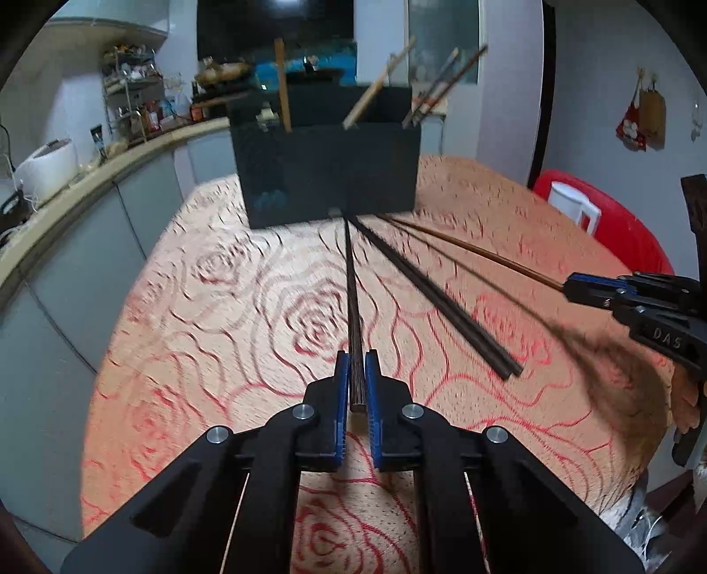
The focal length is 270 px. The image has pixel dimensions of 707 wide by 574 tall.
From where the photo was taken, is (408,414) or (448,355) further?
(448,355)

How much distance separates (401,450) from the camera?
0.217 feet

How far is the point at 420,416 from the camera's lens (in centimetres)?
7.6

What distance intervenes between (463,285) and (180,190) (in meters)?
1.23

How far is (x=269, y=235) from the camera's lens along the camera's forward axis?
0.974 ft

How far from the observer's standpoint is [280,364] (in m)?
0.17

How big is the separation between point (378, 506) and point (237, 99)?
0.34 m

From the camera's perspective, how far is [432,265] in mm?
249

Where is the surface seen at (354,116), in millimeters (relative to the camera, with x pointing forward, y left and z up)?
(257, -2, 196)

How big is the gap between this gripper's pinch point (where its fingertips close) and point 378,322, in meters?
0.07

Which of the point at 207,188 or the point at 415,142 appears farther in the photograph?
the point at 207,188

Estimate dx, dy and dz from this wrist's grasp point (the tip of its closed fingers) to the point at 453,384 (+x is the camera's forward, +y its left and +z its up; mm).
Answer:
(27, -64, -23)

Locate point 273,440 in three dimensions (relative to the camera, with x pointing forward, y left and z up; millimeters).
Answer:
(66, 22, -41)

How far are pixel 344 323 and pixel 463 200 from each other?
29.3 centimetres

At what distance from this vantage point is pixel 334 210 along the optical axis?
0.31 metres

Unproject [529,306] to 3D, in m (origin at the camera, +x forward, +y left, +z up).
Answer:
(0.206, -0.157, -0.012)

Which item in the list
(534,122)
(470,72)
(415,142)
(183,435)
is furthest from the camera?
(534,122)

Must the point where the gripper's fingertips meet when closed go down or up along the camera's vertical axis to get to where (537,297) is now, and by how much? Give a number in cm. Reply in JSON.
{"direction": "up", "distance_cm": 3.1}

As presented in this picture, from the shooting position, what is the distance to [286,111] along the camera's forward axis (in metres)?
0.22

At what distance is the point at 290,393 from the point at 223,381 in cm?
4.7

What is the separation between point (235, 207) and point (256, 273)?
0.18 metres

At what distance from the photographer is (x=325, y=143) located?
25.3cm

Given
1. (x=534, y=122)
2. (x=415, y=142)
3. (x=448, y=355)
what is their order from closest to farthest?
1. (x=448, y=355)
2. (x=415, y=142)
3. (x=534, y=122)

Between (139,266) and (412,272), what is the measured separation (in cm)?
84.5

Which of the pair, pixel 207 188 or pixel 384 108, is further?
pixel 207 188

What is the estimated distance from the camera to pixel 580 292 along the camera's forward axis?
0.464ft

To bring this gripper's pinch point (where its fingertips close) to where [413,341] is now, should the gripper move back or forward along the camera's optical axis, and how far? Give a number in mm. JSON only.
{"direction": "forward", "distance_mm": 54}
